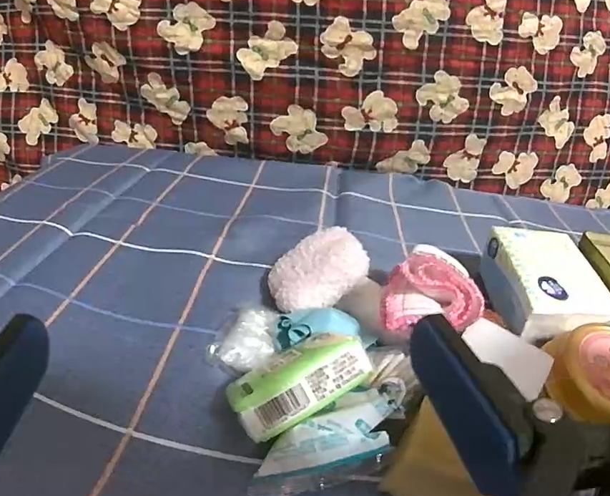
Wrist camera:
Q1. Which is the more faraway one, the point at [375, 438] or the point at [584, 322]?
A) the point at [375, 438] B) the point at [584, 322]
A1. B

Q2. Guess how far the point at [329, 316] is from the lens.
A) 601 mm B) 275 mm
A2. B

Q3. How much more remote from the camera is the point at [270, 153] than the point at [424, 338]?
A) 487 mm B) 245 mm
A3. A

Q4. If I'm looking through this camera, how far away is the point at [216, 350]?
A) 177 mm B) 116 mm C) 268 mm D) 77 mm
A4. C

Q5. How far is the point at [534, 418] from where the picture was taken?
A) 75 mm B) 227 mm C) 157 mm D) 108 mm
A5. A

Q6. What's the spatial distance between the point at [216, 350] and the point at [270, 153]?
A) 267 mm B) 384 mm C) 186 mm
A6. B

